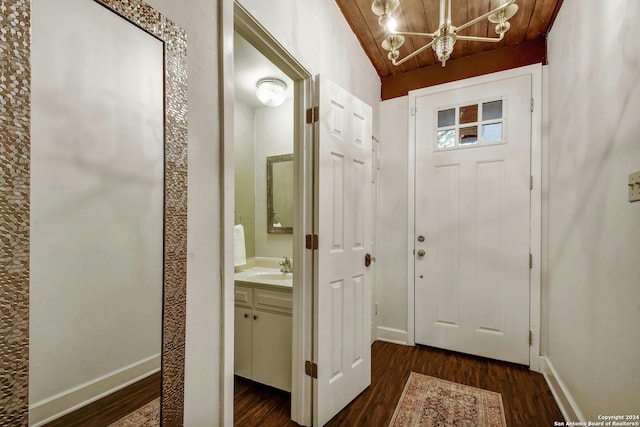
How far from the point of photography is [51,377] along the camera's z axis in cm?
66

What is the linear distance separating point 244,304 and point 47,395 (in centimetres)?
157

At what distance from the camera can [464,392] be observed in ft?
6.82

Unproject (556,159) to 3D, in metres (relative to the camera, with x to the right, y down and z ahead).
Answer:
(1.76, -0.40, 2.16)

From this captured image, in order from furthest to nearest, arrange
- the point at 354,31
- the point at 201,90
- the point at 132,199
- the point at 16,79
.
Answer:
the point at 354,31
the point at 201,90
the point at 132,199
the point at 16,79

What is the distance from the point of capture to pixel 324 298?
5.77 feet

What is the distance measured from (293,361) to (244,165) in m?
1.86

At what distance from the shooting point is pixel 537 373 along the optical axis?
2.36 meters

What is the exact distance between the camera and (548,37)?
2.38 metres

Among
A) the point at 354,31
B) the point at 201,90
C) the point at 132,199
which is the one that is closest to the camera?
the point at 132,199

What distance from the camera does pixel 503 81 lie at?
259 cm

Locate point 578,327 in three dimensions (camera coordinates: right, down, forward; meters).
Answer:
(1.52, 0.67, 1.71)

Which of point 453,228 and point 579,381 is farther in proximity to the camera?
point 453,228

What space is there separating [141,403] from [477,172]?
9.27ft

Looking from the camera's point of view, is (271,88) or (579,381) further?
(271,88)

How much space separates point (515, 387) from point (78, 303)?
8.92 feet

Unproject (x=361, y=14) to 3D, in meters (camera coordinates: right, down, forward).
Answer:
(0.31, -1.51, 2.20)

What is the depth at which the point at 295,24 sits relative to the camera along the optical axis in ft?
5.29

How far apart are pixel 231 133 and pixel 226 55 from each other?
29cm

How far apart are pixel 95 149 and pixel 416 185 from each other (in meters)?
2.65

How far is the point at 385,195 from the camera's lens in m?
3.07

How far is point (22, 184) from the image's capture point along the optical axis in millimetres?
612

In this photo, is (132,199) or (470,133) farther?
(470,133)
